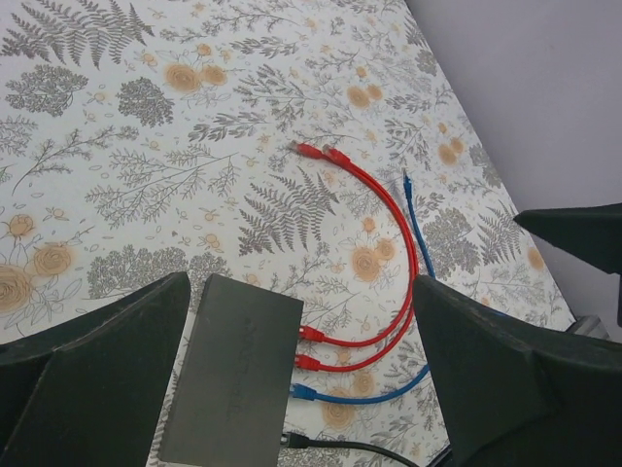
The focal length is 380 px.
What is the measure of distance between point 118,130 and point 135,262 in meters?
0.141

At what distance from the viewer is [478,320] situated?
96 millimetres

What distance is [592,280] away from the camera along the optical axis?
0.650 m

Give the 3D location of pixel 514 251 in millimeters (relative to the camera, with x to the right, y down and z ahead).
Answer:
(353, 24, 633)

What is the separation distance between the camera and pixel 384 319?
466 mm

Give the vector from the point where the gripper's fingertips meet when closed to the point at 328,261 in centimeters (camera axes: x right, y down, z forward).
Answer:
(3.1, 1.1, 30.7)

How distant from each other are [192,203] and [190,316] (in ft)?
0.386

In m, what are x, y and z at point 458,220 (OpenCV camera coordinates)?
(0.241, -0.026, 0.592)

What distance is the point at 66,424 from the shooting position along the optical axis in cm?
7.4

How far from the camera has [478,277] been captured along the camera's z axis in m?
0.570

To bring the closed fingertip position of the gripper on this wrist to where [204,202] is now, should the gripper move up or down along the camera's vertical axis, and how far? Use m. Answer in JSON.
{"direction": "up", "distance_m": 0.055}

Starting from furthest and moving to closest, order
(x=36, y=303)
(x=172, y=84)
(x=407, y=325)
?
(x=407, y=325), (x=172, y=84), (x=36, y=303)

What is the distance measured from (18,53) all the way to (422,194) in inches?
20.30

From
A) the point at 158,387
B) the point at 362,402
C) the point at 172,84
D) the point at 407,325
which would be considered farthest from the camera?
the point at 407,325

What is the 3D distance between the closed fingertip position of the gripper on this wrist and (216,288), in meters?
0.226

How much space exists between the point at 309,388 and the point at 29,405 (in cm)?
34.4

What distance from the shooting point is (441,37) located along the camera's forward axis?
29.37 inches

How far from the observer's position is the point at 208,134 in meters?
0.439

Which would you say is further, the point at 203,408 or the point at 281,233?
the point at 281,233

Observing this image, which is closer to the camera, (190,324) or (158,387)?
(158,387)

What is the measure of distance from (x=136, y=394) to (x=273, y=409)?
267 millimetres

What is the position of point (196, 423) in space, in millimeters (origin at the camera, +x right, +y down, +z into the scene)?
(-89, 155, 314)

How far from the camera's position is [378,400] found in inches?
16.42

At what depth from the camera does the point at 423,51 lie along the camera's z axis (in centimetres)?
70.9

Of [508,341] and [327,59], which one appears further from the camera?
[327,59]

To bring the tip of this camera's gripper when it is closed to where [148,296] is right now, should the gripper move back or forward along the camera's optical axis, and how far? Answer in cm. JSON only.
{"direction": "back", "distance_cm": 3.5}

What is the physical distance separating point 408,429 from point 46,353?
0.443m
